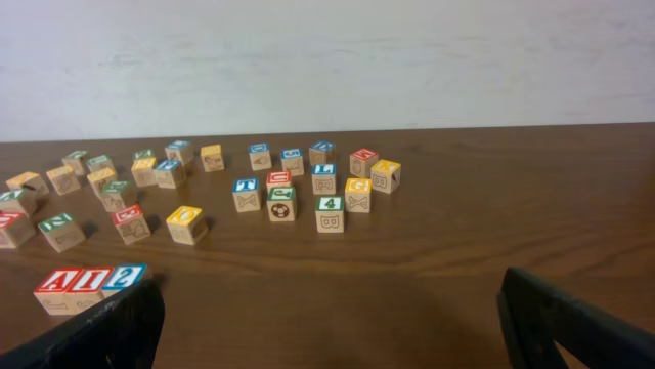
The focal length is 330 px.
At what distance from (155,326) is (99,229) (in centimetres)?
39.6

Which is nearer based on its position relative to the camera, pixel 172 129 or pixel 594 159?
pixel 594 159

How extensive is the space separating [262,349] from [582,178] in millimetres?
453

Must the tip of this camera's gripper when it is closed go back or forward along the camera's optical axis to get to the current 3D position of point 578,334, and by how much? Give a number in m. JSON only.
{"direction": "back", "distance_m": 0.029}

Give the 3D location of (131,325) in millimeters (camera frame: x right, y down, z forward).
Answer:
(-46, 34, 78)

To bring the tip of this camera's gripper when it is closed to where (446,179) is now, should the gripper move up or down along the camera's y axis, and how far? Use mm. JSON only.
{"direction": "up", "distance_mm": 39}

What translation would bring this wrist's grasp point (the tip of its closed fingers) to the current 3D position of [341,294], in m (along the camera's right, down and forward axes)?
(0.016, 0.067, 0.208)

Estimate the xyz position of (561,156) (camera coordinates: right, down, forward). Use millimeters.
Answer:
(355, -40, 493)

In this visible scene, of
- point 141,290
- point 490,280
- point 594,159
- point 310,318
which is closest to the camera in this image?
point 141,290

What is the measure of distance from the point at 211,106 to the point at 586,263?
592 millimetres

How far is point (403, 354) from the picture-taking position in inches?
9.88

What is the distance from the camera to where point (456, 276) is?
312 millimetres

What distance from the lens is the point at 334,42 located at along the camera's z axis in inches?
21.39

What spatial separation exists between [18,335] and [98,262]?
0.285ft

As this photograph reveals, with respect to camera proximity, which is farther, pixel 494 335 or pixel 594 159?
pixel 594 159

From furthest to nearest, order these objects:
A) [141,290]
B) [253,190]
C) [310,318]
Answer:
1. [253,190]
2. [310,318]
3. [141,290]

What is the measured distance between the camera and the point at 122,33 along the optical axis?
0.557 m

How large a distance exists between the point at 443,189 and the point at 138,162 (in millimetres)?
438

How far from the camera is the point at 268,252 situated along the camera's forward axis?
355 mm

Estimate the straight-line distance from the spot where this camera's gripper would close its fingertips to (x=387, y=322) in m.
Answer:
0.204

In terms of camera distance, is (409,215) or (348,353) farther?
(409,215)

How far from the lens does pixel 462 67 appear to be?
0.550 m

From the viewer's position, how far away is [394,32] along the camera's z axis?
20.84 inches

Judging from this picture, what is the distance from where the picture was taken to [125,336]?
76 millimetres

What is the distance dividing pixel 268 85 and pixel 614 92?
1.934 ft

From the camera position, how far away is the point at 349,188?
0.397 m

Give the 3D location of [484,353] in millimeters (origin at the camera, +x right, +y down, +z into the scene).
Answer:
(121, 127, 247)
